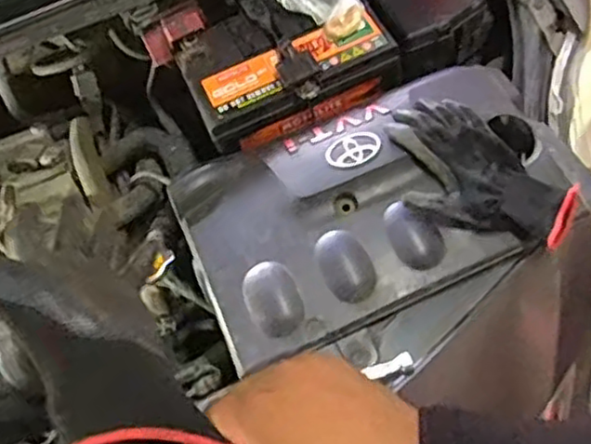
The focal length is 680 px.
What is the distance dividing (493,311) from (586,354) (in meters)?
0.138

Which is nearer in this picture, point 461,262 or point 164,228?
point 461,262

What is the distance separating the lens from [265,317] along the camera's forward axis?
0.692 meters

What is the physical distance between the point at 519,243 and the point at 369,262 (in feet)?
0.528

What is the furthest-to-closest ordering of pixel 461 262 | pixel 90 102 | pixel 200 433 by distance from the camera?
pixel 90 102, pixel 461 262, pixel 200 433

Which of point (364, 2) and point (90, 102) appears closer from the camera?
point (364, 2)

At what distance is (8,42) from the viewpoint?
0.774 metres

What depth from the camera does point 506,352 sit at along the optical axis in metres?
0.727

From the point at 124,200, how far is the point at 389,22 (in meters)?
0.403

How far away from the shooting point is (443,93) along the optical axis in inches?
31.00

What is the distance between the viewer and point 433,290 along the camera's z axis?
693 millimetres

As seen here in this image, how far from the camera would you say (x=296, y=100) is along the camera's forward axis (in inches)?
31.47

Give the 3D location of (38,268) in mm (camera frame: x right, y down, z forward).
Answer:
(-158, 27, 431)

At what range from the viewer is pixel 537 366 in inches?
29.06

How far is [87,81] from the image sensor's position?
37.43 inches

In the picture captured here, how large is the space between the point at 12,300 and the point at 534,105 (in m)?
0.620

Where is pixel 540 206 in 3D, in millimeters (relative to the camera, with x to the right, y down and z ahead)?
(253, -18, 695)

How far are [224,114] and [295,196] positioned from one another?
5.86 inches

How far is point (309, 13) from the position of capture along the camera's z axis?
2.687ft

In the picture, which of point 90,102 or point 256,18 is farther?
point 90,102

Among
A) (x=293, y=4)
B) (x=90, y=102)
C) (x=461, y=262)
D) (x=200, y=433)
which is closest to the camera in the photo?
(x=200, y=433)

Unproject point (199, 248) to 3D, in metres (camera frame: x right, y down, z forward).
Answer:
(-0.101, 0.026, 0.733)

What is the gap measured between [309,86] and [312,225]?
0.180 meters
